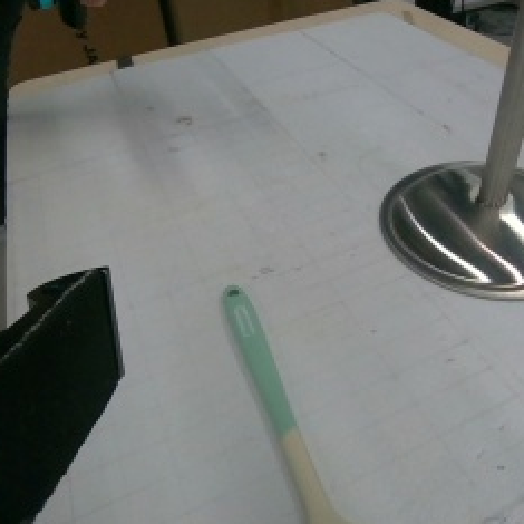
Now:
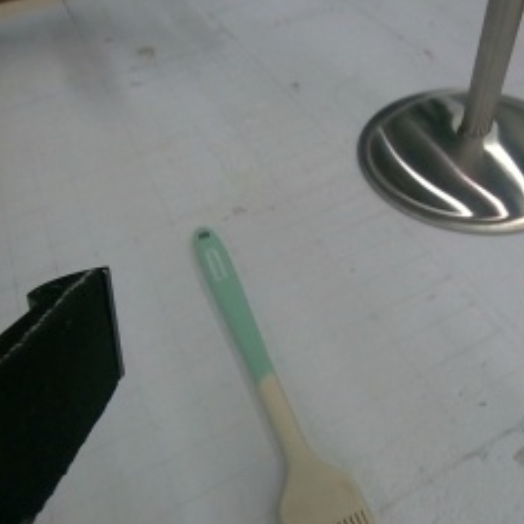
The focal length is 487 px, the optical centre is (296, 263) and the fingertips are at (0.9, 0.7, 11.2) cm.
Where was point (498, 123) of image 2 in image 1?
[513, 195]
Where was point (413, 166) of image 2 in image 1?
[432, 233]
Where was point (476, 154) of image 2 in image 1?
[492, 224]
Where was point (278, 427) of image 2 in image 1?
[300, 482]
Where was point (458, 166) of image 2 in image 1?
[475, 234]
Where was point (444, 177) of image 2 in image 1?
[462, 244]
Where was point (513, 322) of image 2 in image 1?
out of view
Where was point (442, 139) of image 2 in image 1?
[460, 208]
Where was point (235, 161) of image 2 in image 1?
[264, 224]
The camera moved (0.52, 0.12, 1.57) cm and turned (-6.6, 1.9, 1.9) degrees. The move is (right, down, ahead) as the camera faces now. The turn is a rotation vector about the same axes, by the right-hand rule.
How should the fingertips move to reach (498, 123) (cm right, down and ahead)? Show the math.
Same point in image 1: (513, 195)
Lens distortion: small
With the camera's turn undone = (513, 195) rotated by (6.6, -1.9, -1.9) degrees = (495, 131)
Parallax in y = 131 - 123 = 8 px, too small to triangulate
Estimated depth ≈ 32.7 cm
Right of the camera = (x - centre x) × depth / focal length = (498 - 296) × 32.7 / 487 = 13.6 cm
Down from the camera = (y - centre y) × depth / focal length = (123 - 263) × 32.7 / 487 = -9.4 cm
From the fingertips = (right, down, depth) - fingertips = (13.6, -9.4, 32.7) - (0.9, 0.7, 11.2) = (12.7, -10.1, 21.5) cm
Is that point where the fingertips would close? no
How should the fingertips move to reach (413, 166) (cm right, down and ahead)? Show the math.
Same point in image 1: (432, 233)
Lens distortion: small
With the camera's turn undone = (432, 233) rotated by (6.6, -1.9, -1.9) degrees = (415, 172)
Parallax in y = 172 - 166 = 6 px, too small to triangulate
Estimated depth ≈ 30.9 cm
Right of the camera = (x - centre x) × depth / focal length = (413 - 296) × 30.9 / 487 = 7.4 cm
Down from the camera = (y - centre y) × depth / focal length = (166 - 263) × 30.9 / 487 = -6.2 cm
From the fingertips = (right, down, depth) - fingertips = (7.4, -6.2, 30.9) - (0.9, 0.7, 11.2) = (6.5, -6.9, 19.7) cm
Is that point where the fingertips would close? no
